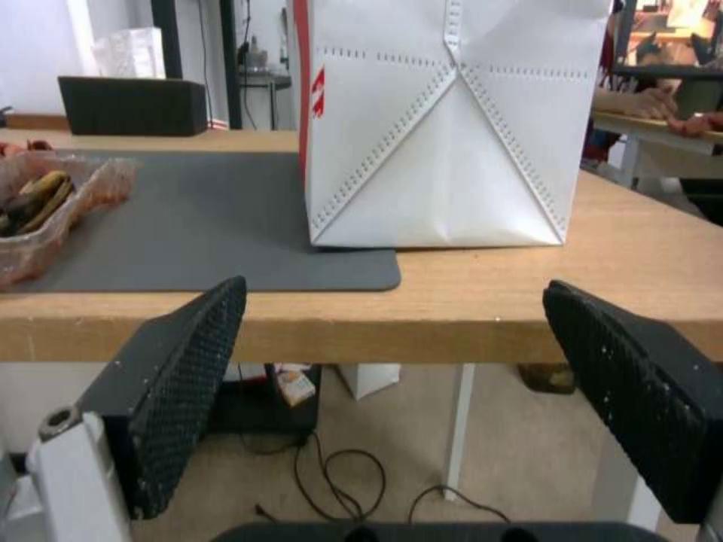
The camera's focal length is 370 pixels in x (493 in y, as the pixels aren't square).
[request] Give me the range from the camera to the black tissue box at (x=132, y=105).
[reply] It's roughly 26.1 inches from the lens.
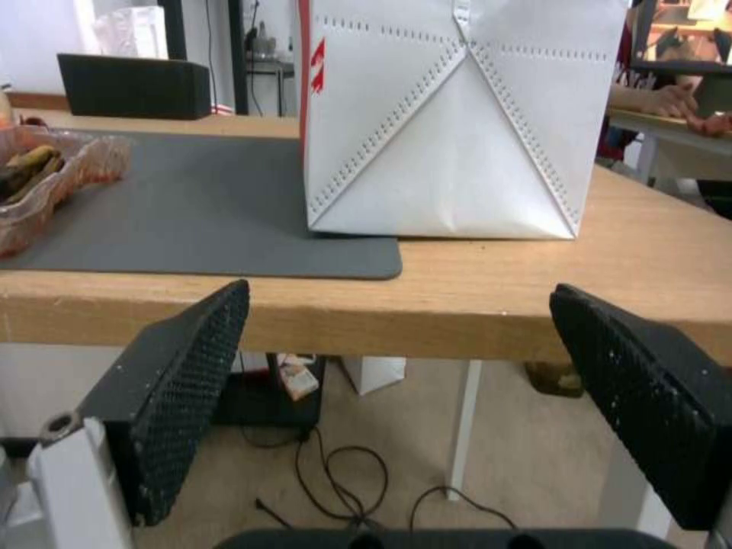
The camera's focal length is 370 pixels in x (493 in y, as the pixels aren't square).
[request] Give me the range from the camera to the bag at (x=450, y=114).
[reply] It's roughly 9.2 inches from the lens.
